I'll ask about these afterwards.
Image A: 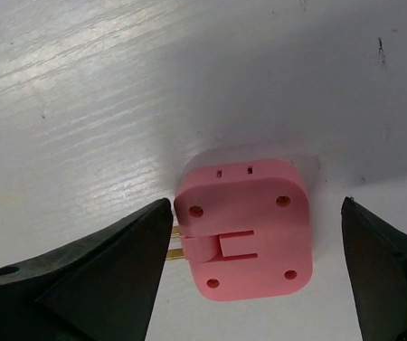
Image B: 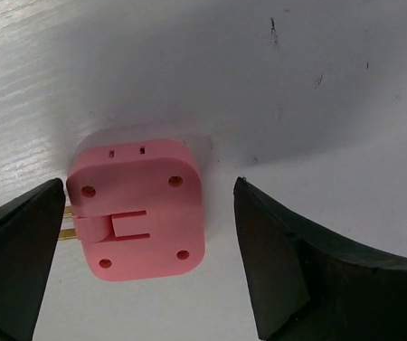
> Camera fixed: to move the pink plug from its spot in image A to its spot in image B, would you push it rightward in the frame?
No.
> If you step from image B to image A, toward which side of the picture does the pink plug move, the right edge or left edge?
Right edge.
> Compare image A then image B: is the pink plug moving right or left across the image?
Left.
